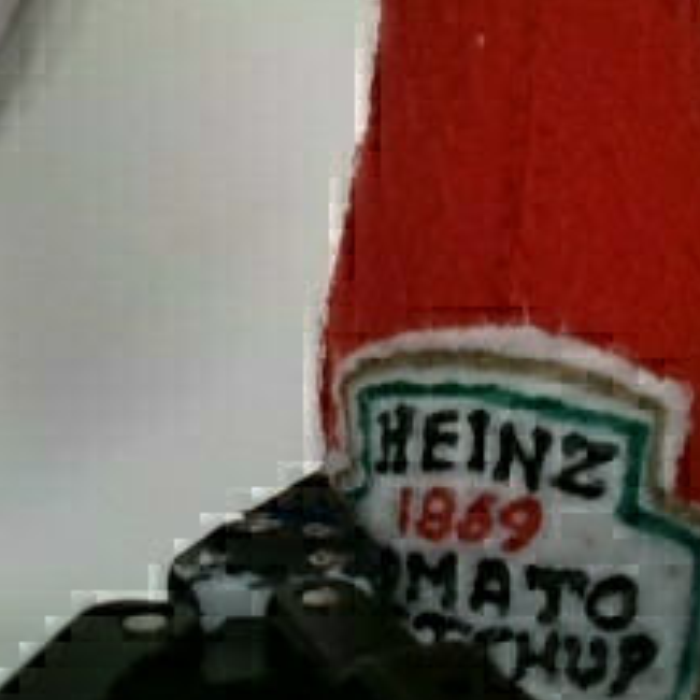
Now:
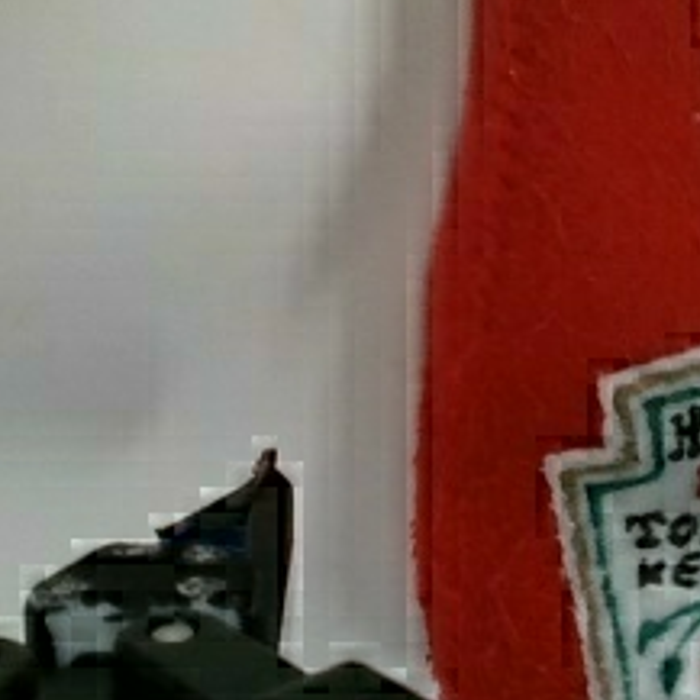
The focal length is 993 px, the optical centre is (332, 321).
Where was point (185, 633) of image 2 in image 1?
on the gripper
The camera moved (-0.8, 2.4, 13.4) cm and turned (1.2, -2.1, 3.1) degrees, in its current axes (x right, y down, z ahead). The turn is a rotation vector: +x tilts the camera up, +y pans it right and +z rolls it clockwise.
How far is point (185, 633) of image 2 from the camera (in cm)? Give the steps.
Same point in image 1: it moves with the camera, so can't triangulate
Estimated depth: about 10.0 cm
